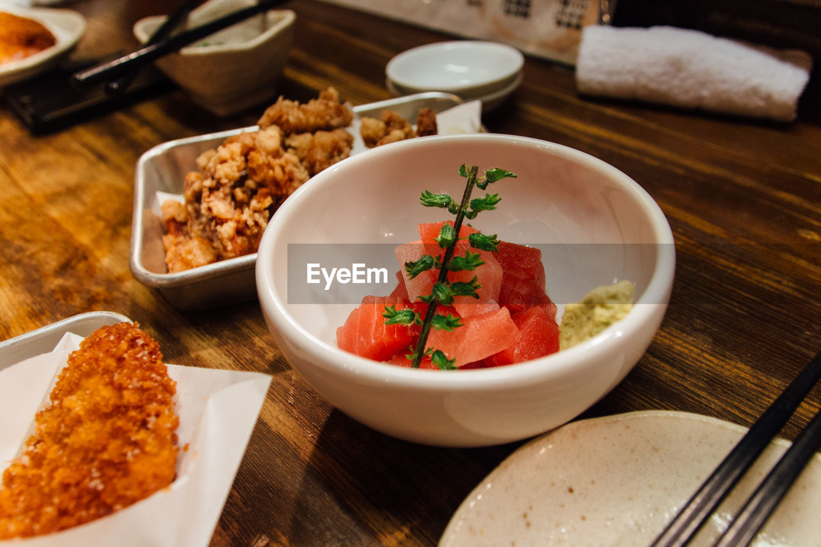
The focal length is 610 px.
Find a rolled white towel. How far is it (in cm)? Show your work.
Location: (691, 72)
Edges: (579, 55), (805, 84)
Size in pixels = sqrt((805 - 579)^2 + (84 - 55)^2) = 228 px
True size ≈ 13.7 cm
Depth = focal length * true size / size in pixels = 610 * 13.7 / 228 = 36.7 cm
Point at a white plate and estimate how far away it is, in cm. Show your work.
Location: (456, 67)
Edges: (385, 72), (523, 63)
Size in pixels = sqrt((523 - 385)^2 + (72 - 63)^2) = 138 px
True size ≈ 9.7 cm
Depth = focal length * true size / size in pixels = 610 * 9.7 / 138 = 42.9 cm
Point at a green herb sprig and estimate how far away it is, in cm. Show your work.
Location: (450, 263)
Edges: (414, 366), (478, 167)
Size in pixels = sqrt((478 - 414)^2 + (366 - 167)^2) = 209 px
True size ≈ 6.5 cm
Depth = focal length * true size / size in pixels = 610 * 6.5 / 209 = 19.0 cm
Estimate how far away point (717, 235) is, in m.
0.282
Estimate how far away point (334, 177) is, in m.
0.217
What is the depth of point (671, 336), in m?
0.232
